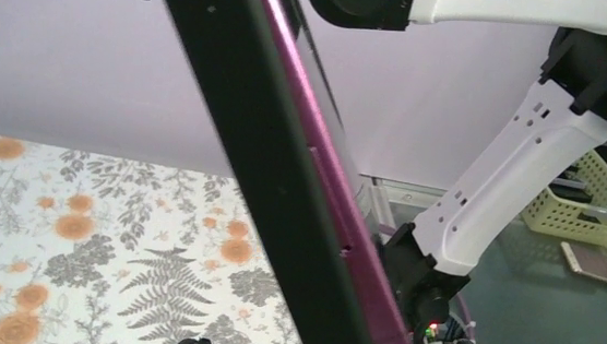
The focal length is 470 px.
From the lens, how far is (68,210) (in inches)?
23.21

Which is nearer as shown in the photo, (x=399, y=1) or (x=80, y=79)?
(x=399, y=1)

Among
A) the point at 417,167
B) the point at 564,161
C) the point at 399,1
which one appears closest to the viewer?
the point at 399,1

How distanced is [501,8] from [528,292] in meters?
0.542

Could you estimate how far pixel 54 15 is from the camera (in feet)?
2.067

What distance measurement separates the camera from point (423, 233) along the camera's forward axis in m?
0.474

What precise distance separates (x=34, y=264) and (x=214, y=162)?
325 millimetres

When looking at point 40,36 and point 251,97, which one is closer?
point 251,97

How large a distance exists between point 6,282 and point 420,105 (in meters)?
0.597

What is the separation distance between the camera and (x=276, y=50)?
0.205 feet

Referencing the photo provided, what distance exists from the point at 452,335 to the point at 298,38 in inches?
23.64

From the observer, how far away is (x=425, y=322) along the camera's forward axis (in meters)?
0.477

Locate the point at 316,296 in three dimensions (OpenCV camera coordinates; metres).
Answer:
(0.002, 0.020, 0.076)

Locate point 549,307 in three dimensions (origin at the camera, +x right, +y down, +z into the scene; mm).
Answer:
(369, 202, 682)

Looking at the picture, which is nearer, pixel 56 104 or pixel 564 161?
pixel 564 161

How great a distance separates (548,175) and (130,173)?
0.530 m

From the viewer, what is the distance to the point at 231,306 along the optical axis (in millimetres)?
543

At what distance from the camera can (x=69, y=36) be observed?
2.125 ft

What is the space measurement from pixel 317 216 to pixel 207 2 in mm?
33

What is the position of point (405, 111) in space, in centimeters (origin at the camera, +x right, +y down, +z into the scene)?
(16.2, -9.4, 75.0)

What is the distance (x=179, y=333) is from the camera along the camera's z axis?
0.498 metres

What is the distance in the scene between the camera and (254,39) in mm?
62

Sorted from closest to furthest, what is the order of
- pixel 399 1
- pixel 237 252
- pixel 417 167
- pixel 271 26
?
1. pixel 271 26
2. pixel 399 1
3. pixel 237 252
4. pixel 417 167
